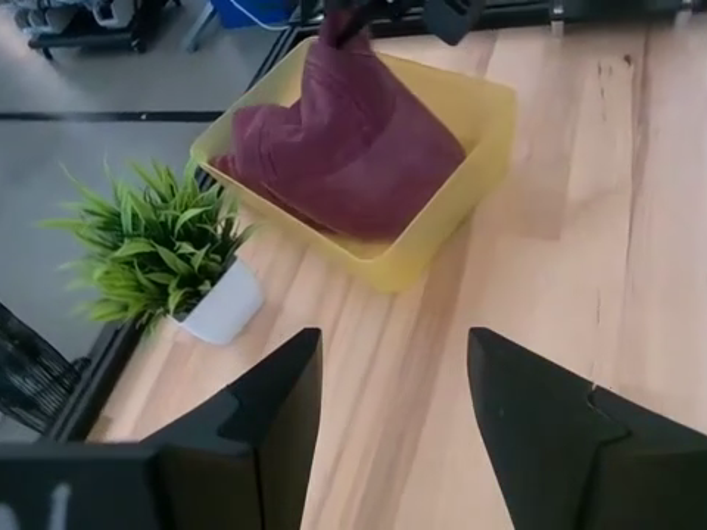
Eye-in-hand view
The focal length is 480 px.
- Is the peak at pixel x=339, y=59 or the potted plant at pixel x=181, y=258 the nearer one?
- the potted plant
- Depth estimate for the yellow bin at pixel x=447, y=221, please.
- 37.9 cm
- What depth does the camera see the spot at x=8, y=246 at?
- 215.0 cm
- does the spot at x=258, y=27 sit closer to the lens than the maroon hat at pixel x=343, y=140 does
(yes/no)
- no
- what depth is the spot at x=112, y=109 at
- 254.7 cm
- If I'm looking through this camera, how far away is the spot at x=629, y=34?
- 45.8 cm
